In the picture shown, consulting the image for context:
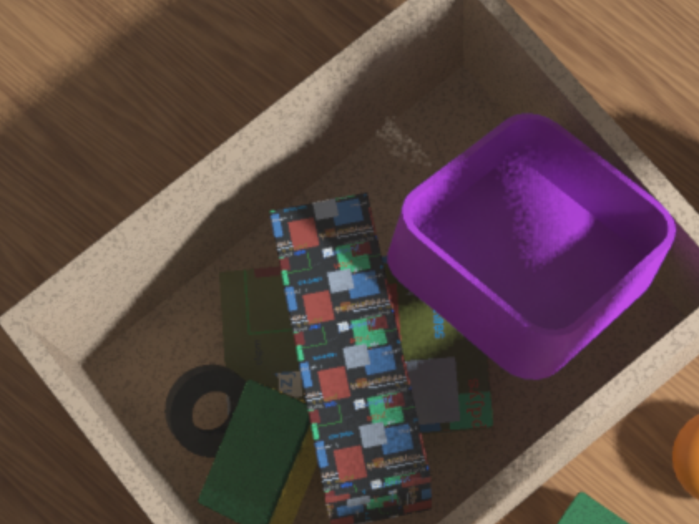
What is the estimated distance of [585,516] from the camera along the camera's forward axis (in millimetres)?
1213

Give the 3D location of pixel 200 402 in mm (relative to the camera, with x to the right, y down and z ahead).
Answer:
(-111, 105, 1288)

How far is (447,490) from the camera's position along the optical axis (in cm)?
126.0

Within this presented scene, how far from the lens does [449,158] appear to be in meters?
1.319

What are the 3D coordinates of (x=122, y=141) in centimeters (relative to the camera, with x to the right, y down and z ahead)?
(-17.7, -9.3, 134.3)

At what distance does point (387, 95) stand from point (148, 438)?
12.22 inches

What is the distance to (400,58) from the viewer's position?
121.9cm

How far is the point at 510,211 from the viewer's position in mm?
1163

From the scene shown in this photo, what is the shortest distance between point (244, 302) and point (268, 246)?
0.063 m

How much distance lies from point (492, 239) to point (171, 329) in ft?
0.937

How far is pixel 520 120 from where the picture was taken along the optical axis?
115.3 cm

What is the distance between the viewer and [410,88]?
50.90 inches

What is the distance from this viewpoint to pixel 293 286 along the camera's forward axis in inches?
44.81
